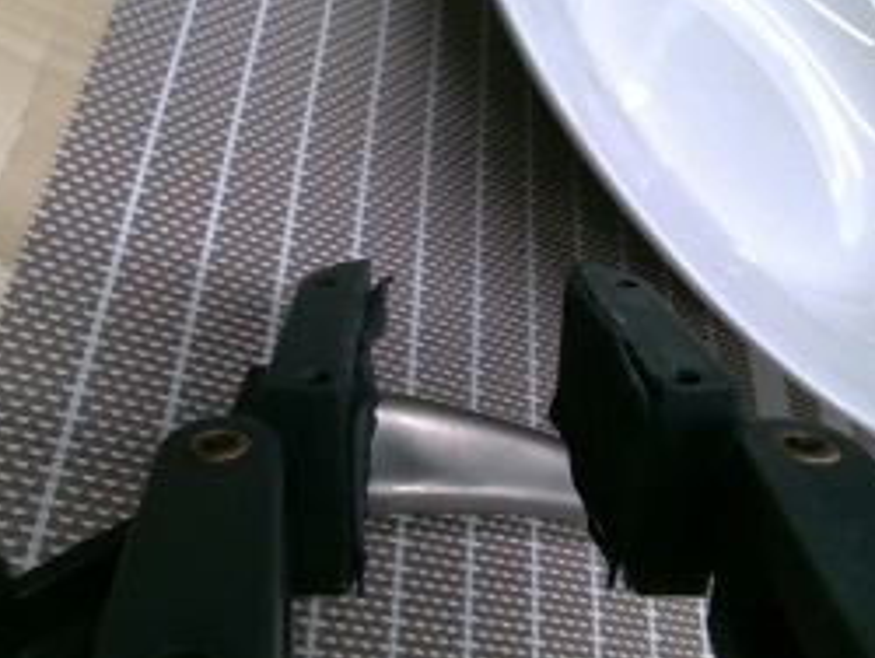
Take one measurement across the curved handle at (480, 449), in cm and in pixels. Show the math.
True size: about 1.3 cm
Edges: (476, 513), (483, 415)
Size in pixels = sqrt((483 - 476)^2 + (513 - 415)^2) = 98 px
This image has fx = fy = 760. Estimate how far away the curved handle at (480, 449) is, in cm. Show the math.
Distance from the camera = focal length * true size / size in pixels = 760 * 1.3 / 98 = 10.1 cm
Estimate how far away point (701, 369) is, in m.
0.077
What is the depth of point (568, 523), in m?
0.127
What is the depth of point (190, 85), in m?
0.132
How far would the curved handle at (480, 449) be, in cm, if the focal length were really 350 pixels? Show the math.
Distance from the camera = focal length * true size / size in pixels = 350 * 1.3 / 98 = 4.6 cm
